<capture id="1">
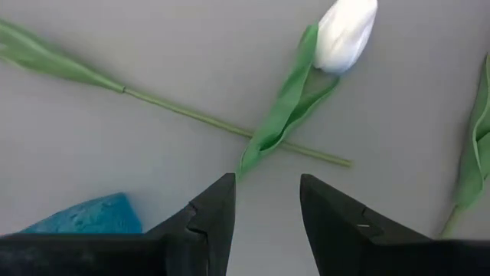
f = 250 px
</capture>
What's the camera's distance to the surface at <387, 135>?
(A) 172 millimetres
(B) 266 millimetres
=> A
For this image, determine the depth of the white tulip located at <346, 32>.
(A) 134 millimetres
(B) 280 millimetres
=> A
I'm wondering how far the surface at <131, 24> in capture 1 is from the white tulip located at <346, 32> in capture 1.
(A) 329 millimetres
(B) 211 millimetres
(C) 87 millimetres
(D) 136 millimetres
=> D
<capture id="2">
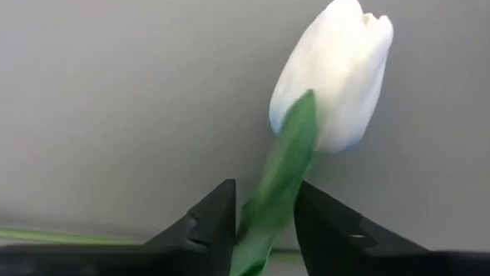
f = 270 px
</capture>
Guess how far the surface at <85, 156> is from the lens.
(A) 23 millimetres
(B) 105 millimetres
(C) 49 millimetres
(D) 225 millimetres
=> B
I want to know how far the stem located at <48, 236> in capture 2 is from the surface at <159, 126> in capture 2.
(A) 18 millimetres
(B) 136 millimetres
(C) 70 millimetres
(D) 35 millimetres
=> C
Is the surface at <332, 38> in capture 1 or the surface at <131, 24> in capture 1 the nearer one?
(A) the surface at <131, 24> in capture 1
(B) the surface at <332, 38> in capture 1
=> B
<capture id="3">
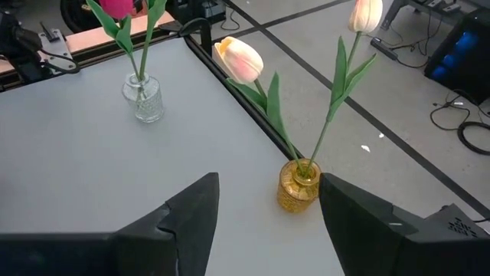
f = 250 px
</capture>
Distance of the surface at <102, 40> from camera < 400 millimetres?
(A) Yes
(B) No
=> B
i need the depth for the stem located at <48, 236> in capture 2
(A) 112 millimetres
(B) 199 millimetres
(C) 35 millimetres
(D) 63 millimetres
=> A
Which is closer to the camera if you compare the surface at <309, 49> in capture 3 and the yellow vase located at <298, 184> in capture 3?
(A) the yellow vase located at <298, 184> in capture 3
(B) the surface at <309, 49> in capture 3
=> A
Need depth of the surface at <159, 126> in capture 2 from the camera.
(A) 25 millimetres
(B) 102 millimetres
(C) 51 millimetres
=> B
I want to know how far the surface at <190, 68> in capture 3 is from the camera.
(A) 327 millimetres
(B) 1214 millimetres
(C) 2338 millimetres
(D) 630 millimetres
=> D
